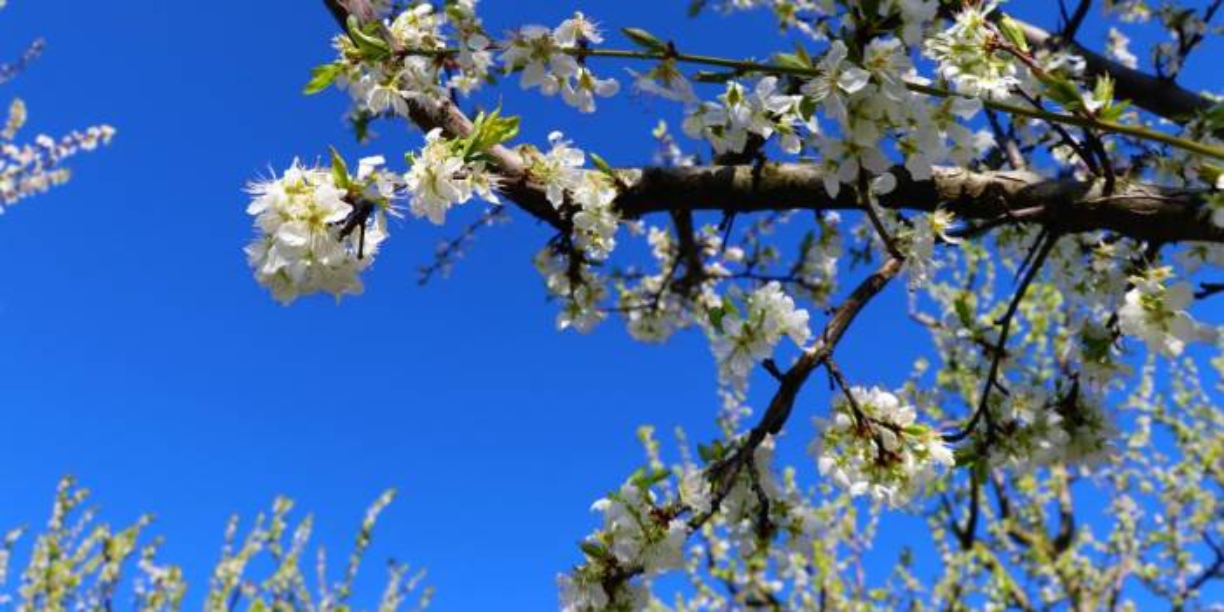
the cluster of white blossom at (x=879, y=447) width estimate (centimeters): 6.5
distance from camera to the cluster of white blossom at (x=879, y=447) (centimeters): 49.2
